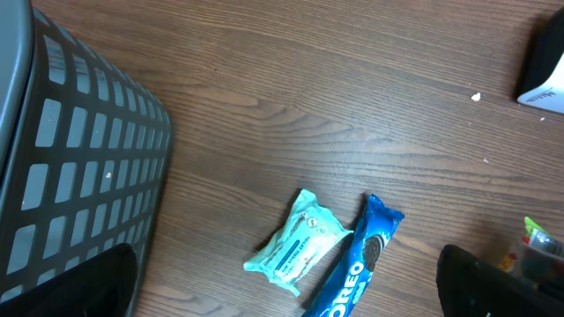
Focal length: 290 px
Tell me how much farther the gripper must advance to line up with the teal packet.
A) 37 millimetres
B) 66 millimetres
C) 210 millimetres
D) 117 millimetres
C)
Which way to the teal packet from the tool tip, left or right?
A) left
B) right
B)
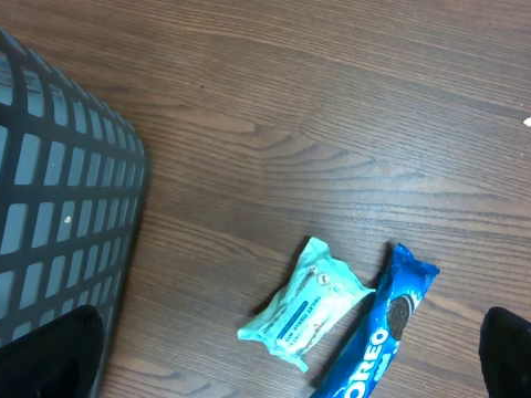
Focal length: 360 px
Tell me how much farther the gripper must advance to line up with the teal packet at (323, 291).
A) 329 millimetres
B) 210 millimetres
B)
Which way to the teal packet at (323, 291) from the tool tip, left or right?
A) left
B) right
B)
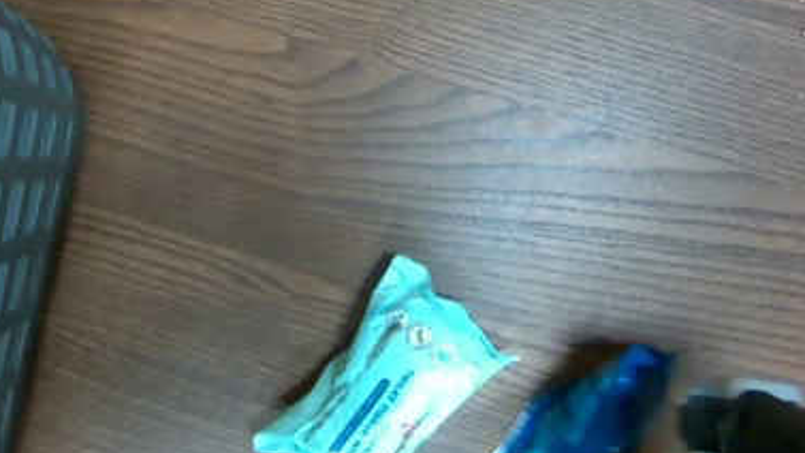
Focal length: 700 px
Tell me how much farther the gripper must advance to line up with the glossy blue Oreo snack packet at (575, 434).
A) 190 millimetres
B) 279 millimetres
A)
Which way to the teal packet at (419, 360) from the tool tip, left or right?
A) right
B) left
A)
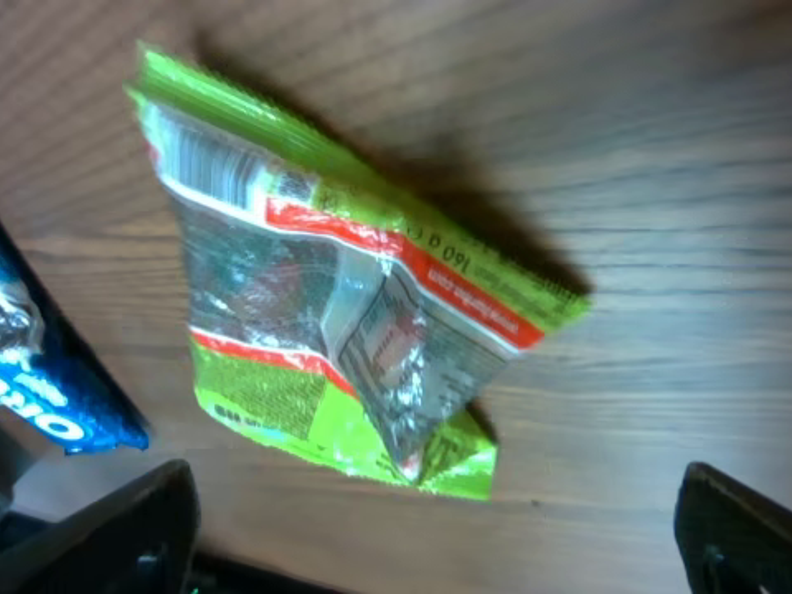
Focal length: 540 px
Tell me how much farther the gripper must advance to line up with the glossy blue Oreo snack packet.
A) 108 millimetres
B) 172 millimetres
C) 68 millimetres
B)
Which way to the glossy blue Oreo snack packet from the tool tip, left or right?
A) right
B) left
B)
